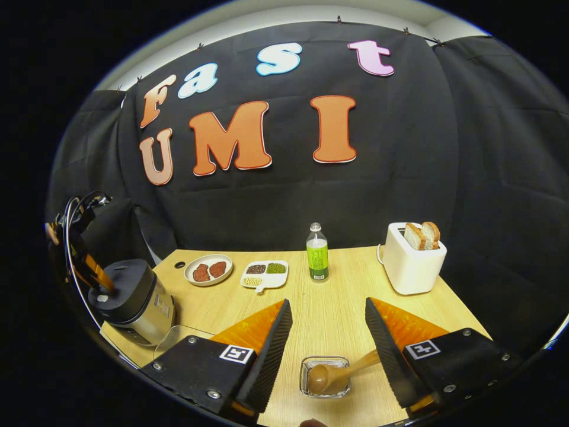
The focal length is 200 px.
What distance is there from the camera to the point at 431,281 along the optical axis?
1.136ft

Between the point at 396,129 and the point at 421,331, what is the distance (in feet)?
2.477

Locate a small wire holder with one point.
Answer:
[325,376]

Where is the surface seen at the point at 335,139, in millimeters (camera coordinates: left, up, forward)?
(-176, 310, 634)

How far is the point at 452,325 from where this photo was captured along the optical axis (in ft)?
0.741

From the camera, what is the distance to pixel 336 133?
62.5 cm

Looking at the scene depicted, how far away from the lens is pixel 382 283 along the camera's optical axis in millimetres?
466

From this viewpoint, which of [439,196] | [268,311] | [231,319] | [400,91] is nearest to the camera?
[268,311]

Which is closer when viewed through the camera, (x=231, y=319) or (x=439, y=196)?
(x=231, y=319)

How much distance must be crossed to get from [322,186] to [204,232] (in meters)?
0.601

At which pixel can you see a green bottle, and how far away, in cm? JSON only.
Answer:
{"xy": [316, 252], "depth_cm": 51.1}

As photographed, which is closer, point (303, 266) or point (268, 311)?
point (268, 311)

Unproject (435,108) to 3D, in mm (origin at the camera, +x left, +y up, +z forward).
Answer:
(-599, 526, 489)

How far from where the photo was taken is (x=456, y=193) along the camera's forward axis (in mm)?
570

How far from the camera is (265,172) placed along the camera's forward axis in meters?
0.722

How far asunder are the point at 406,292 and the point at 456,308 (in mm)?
156

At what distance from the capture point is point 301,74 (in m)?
0.561

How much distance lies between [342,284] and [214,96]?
943 millimetres

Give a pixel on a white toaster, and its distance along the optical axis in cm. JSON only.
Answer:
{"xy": [414, 258], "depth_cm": 34.8}

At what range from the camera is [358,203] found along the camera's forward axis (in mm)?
699
